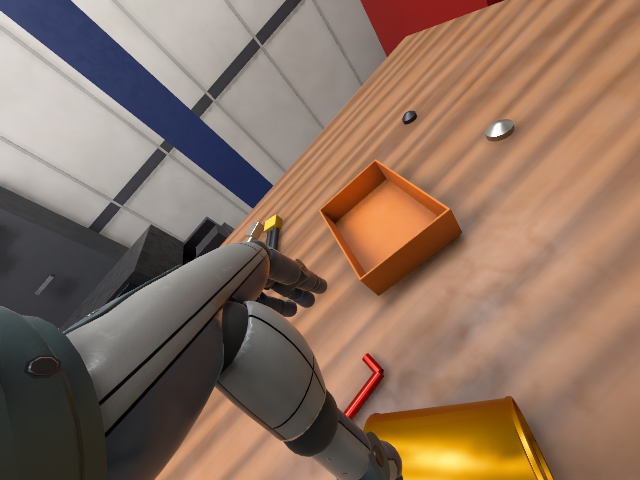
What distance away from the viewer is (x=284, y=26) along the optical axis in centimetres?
209.5

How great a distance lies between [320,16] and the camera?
85.64 inches

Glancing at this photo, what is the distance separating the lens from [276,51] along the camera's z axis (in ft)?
7.030

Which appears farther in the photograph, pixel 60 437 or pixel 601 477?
pixel 601 477

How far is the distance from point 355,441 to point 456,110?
0.463 meters

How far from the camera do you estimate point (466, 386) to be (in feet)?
0.666

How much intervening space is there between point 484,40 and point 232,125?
7.171ft

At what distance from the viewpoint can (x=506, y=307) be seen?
0.706 feet

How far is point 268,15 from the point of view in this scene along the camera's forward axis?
201.9cm

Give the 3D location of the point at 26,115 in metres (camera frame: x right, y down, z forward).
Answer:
(-1.998, -0.848, 1.686)

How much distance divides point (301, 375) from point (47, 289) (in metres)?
2.770

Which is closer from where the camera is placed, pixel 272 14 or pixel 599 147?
pixel 599 147

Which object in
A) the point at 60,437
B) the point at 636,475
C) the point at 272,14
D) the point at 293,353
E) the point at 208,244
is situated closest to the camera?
the point at 60,437

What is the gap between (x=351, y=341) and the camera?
11.45 inches

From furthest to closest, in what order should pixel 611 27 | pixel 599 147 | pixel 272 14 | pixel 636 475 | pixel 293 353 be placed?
pixel 272 14 → pixel 611 27 → pixel 599 147 → pixel 636 475 → pixel 293 353

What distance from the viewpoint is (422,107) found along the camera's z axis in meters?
0.461

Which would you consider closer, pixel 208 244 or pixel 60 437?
pixel 60 437

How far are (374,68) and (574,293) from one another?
3009mm

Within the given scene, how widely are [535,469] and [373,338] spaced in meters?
0.161

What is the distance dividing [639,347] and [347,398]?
0.224 meters

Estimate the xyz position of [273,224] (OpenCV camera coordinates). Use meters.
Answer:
(-0.101, -0.034, 0.535)

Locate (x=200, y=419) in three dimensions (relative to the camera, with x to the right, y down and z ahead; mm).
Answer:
(-183, 275, 379)

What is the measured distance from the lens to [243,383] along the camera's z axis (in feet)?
0.240
